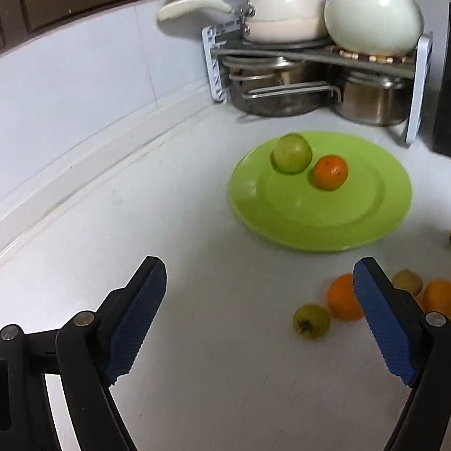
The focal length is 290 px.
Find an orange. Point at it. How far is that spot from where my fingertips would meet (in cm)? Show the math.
Where the fingertips would meet: pixel (258, 260), depth ≈ 13.1 cm
Orange: pixel (330, 173), depth ≈ 33.1 cm
Ahead = object depth - fingertip depth = 33.1 - 13.1 = 20.0 cm
Right of the fingertips ≈ 8.3 cm
Down from the fingertips ≈ -4.8 cm
Straight-line distance = √(ahead² + right² + down²) = √(20.0² + 8.3² + (-4.8)²) = 22.2 cm
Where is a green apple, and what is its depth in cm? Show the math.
Position in the image: (291, 153)
Opposite edges: (271, 154), (312, 154)
Size in pixels = 312 - 271 = 41 px
Real size ≈ 5.3 cm
Depth = focal length · real size / size in pixels = 290 · 5.3 / 41 = 37.5 cm
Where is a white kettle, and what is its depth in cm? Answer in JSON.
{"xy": [372, 10], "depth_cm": 31.8}
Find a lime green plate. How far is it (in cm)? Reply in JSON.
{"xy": [356, 222], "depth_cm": 29.8}
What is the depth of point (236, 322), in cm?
23.2
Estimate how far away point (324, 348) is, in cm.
20.5
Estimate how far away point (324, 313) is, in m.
0.21
